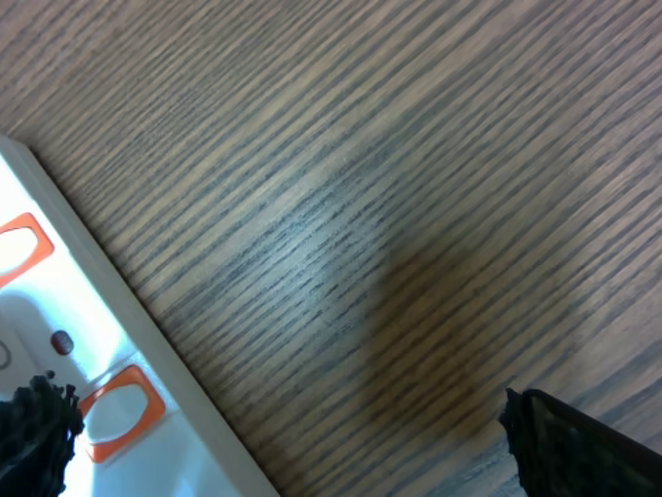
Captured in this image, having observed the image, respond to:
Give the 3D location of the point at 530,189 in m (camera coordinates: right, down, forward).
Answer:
(0.056, -0.016, 0.129)

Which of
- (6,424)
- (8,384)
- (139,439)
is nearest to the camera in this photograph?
(6,424)

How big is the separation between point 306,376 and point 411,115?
0.08 meters

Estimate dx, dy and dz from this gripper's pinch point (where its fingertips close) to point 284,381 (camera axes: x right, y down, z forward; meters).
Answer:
(-0.007, 0.005, 0.038)

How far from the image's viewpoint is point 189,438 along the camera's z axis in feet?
0.37

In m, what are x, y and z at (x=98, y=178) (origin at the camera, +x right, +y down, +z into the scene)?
(-0.078, -0.023, 0.144)

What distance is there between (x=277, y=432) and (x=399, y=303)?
0.171 feet

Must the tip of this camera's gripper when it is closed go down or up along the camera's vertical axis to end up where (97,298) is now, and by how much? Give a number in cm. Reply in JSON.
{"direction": "up", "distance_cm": 2.0}

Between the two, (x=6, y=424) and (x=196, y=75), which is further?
(x=196, y=75)

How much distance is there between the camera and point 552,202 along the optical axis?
0.421 ft

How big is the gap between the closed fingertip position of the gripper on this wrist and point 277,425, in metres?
0.04

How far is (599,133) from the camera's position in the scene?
0.13m

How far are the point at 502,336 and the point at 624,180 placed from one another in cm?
5.4

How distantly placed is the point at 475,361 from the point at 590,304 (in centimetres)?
3.4

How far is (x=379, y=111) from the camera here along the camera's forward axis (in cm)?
13.6

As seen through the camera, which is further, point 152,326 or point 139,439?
point 152,326

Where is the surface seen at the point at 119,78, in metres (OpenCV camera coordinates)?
(-0.072, -0.058, 0.146)

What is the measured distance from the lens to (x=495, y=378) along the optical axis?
0.414 ft

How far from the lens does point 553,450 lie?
0.08 meters

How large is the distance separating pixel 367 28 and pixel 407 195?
0.05 m

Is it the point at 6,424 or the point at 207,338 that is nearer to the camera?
the point at 6,424

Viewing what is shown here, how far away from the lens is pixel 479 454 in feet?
0.41

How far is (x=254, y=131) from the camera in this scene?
0.14 metres

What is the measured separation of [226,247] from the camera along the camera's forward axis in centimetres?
13.7

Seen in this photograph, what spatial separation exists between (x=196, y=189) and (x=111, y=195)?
0.098ft

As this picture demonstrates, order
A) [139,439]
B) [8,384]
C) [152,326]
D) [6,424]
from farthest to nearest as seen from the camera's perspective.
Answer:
1. [152,326]
2. [139,439]
3. [8,384]
4. [6,424]

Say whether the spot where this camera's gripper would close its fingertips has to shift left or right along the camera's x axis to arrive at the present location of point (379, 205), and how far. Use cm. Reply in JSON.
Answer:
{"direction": "right", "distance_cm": 2.1}
